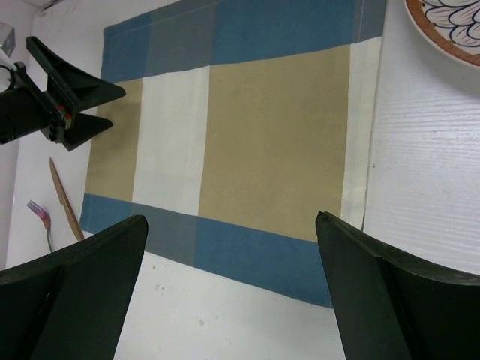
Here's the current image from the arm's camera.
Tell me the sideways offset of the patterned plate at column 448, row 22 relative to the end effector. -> For the patterned plate at column 448, row 22: 6.7 in right.
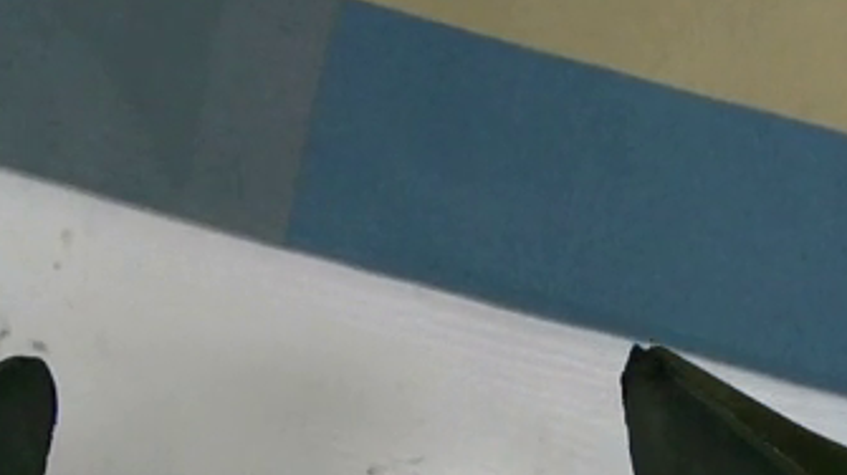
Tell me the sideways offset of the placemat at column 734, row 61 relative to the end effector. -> For the placemat at column 734, row 61: 3.7 in right.
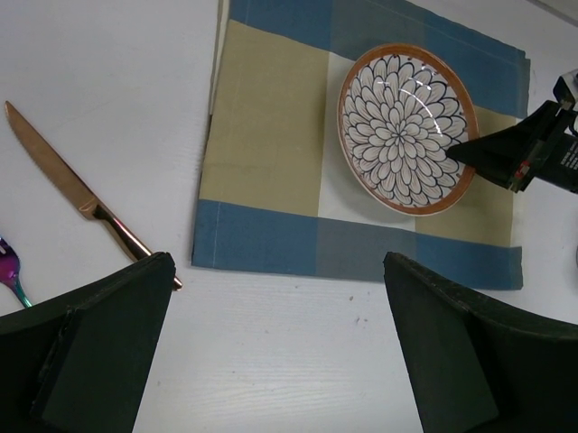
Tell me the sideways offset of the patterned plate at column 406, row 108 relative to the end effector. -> For the patterned plate at column 406, row 108: 6.0 in right.
